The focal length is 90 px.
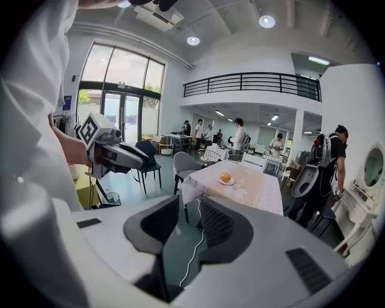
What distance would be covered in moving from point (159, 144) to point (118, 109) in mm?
2276

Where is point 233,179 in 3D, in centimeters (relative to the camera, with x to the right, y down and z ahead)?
(35.0, 22.6, 71.6)

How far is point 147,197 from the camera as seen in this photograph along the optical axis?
1.338 metres

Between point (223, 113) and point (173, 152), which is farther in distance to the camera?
point (223, 113)

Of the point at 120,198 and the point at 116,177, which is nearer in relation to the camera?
the point at 120,198

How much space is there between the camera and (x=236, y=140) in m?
2.141

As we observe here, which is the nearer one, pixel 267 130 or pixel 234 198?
pixel 234 198

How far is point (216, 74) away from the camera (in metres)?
3.414

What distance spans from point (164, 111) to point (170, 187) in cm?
389.7

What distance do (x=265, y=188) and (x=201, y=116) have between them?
6.284m

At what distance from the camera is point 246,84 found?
2794 millimetres

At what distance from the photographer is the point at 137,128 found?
3718 mm

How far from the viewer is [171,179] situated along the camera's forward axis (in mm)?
1960

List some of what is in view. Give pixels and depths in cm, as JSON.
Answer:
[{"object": "food", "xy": [225, 177], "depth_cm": 64.8}]

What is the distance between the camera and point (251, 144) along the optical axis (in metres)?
6.175

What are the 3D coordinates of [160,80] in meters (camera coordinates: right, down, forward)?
(-1.619, -3.707, 3.821)

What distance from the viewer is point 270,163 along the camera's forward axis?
297.4 cm

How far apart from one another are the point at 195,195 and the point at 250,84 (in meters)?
4.224
